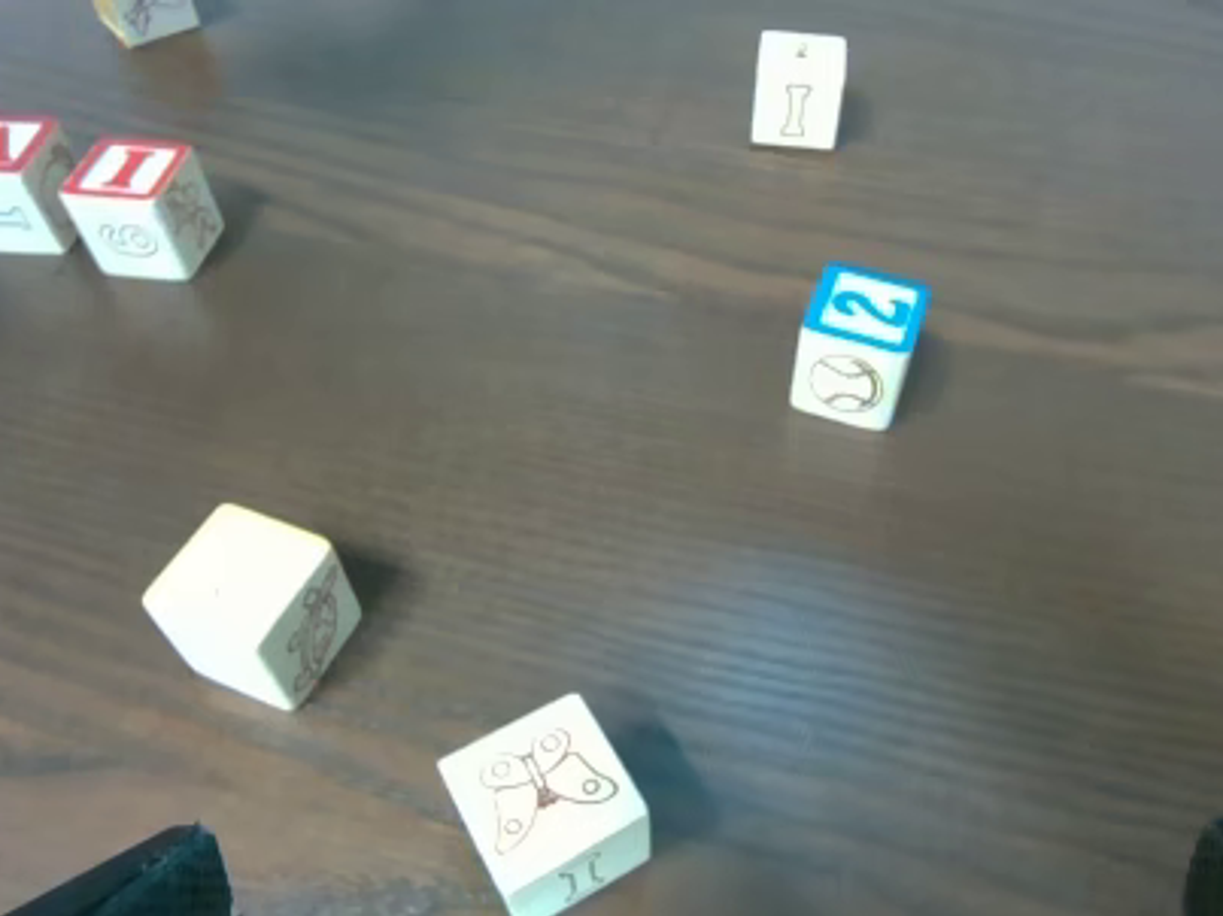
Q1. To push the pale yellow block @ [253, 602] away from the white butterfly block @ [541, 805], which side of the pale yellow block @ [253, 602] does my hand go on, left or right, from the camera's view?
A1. right

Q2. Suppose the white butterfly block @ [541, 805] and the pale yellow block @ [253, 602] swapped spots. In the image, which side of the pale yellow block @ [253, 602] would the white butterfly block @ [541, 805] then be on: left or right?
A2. left

